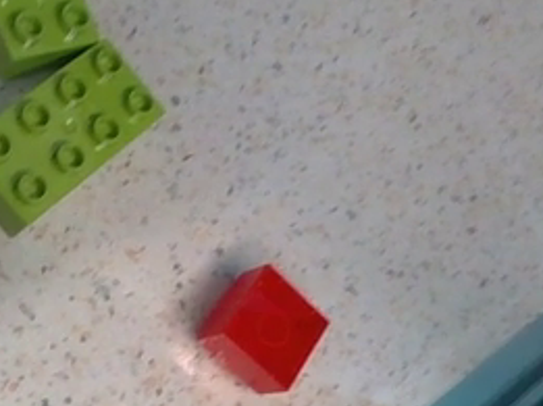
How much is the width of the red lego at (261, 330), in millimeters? 35 millimeters.
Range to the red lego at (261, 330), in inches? 10.6 inches.
